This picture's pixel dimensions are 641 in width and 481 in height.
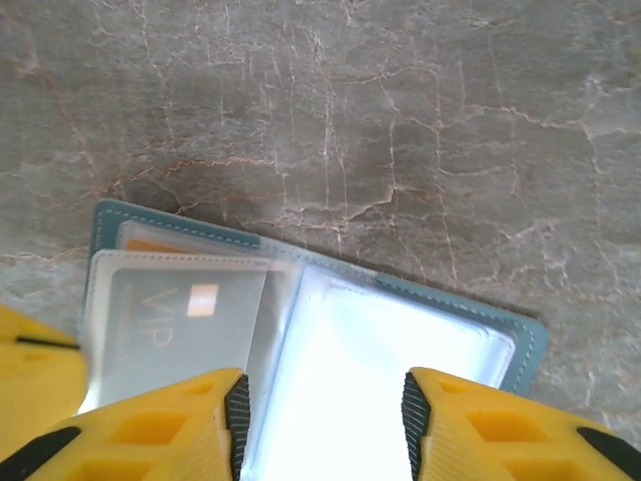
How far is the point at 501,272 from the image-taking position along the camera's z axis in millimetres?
127

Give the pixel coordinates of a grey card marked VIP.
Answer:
(180, 301)

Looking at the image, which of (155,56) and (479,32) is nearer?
(479,32)

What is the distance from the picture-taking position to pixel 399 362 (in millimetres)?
130

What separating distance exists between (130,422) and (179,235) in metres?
0.075

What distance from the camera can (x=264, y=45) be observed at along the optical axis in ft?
0.416

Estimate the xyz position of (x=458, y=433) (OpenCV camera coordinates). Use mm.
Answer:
(21, 31, 61)

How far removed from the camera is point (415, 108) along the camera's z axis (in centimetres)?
12.2

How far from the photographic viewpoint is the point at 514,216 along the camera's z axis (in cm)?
12.3

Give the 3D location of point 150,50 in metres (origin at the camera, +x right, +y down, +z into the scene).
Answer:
(-0.060, -0.065, 0.135)

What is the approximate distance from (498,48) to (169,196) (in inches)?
4.71

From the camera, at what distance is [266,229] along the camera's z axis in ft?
0.458

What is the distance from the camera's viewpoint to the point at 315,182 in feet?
0.436

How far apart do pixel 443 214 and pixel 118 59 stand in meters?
0.125

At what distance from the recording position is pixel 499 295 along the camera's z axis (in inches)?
5.07

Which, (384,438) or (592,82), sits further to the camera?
(384,438)

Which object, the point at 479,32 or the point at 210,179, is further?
the point at 210,179

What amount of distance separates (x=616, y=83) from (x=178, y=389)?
138 mm
